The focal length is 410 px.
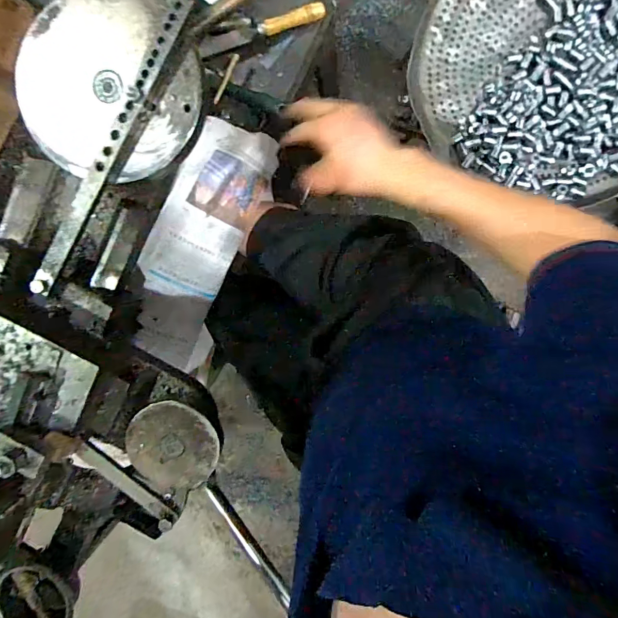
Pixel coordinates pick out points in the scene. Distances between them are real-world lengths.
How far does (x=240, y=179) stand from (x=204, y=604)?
1.70 metres

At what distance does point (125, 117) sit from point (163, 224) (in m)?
0.15

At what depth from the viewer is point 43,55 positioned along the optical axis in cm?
42.0

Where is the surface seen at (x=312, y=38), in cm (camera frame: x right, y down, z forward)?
(0.5, -35.1, 51.9)

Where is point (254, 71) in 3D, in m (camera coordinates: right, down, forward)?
(-0.071, -0.314, 0.531)

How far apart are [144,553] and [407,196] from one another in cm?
165.6

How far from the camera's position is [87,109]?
42.0 centimetres

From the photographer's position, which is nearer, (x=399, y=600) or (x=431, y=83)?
(x=399, y=600)

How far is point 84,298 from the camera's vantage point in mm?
455

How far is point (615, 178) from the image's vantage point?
549mm

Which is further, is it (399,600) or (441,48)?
(441,48)

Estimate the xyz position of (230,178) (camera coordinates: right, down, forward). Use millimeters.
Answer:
(-105, -175, 542)

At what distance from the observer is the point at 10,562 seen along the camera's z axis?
64.4 cm

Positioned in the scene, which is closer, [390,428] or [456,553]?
[456,553]

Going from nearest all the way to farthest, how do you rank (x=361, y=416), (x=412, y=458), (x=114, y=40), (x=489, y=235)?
(x=489, y=235)
(x=114, y=40)
(x=412, y=458)
(x=361, y=416)

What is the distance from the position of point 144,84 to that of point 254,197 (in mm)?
202

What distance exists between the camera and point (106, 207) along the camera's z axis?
47.8cm

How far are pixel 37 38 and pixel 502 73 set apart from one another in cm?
56.7

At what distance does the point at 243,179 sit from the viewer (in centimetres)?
54.8

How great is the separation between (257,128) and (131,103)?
0.18 meters

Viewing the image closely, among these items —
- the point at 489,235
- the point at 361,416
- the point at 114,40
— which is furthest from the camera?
the point at 361,416

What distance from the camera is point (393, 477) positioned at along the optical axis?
1.625 ft

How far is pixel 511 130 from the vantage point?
54.7 cm
